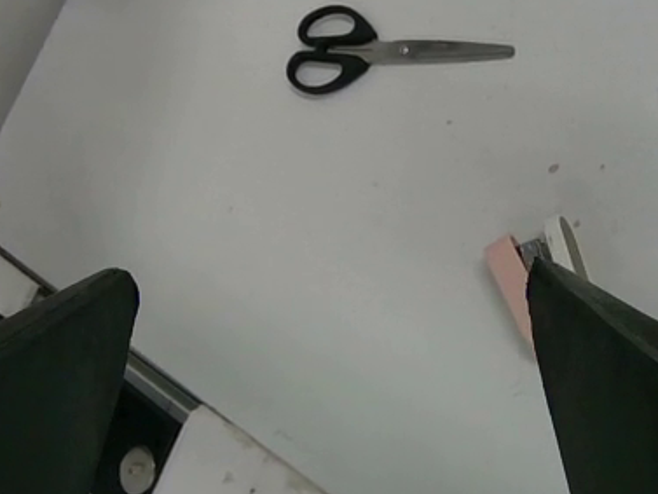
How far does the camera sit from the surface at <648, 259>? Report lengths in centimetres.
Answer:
The surface at <648, 259> sits about 31.8 cm away.
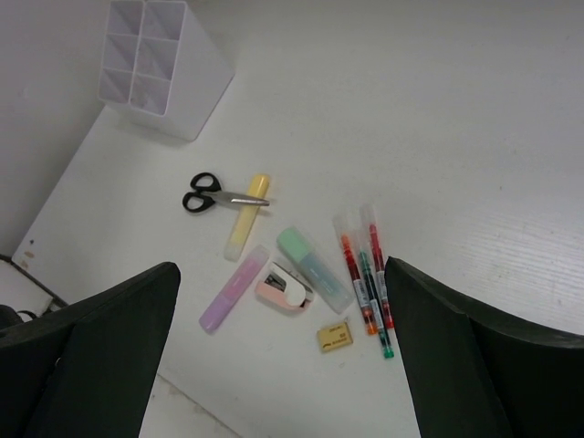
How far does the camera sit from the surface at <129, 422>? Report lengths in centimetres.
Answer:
The surface at <129, 422> sits about 10.4 cm away.
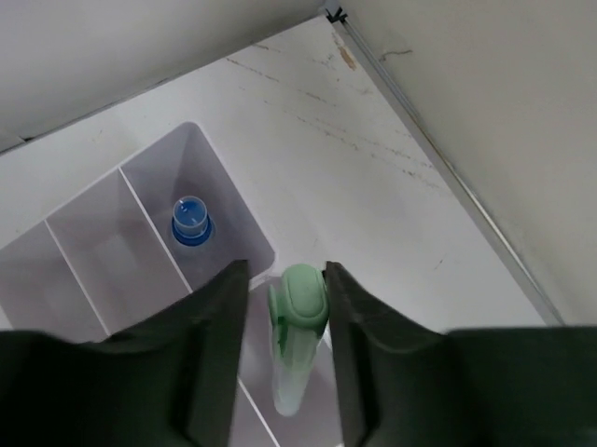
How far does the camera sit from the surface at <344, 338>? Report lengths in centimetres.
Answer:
The surface at <344, 338> sits about 8.8 cm away.
